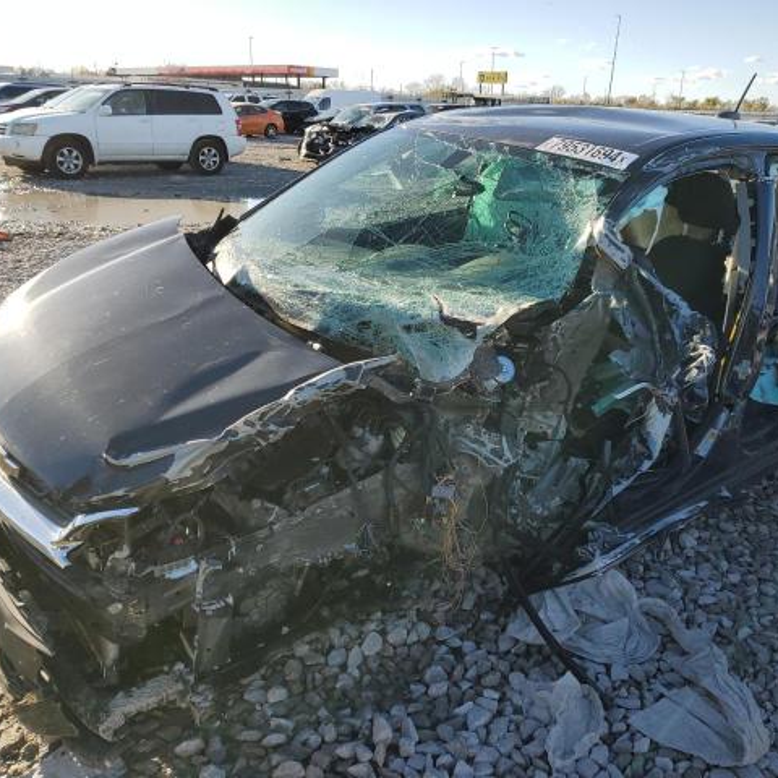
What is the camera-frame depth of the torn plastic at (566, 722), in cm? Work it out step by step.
Edge pixels: (534, 682), (562, 771)
Actual span parallel to the image plane ≈ 28.6 cm
Span in pixels = √((562 − 534)² + (771 − 682)²) = 93 px
Focal length ≈ 780 px
Distance from the camera = focal length × actual span ÷ span in pixels = 780 × 28.6 ÷ 93 = 239.9 cm
